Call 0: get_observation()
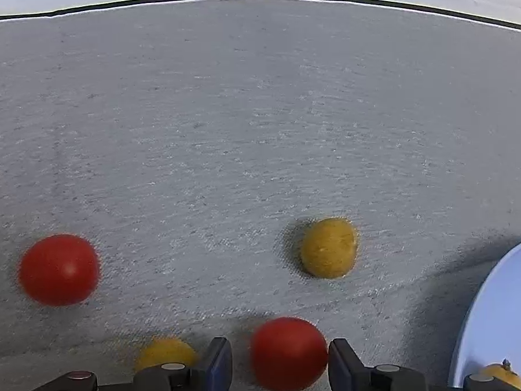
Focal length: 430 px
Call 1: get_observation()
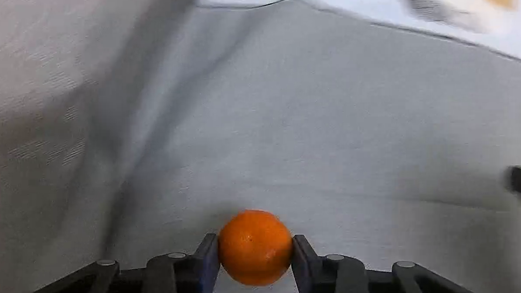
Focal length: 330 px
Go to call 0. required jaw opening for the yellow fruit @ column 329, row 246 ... 2.7cm.
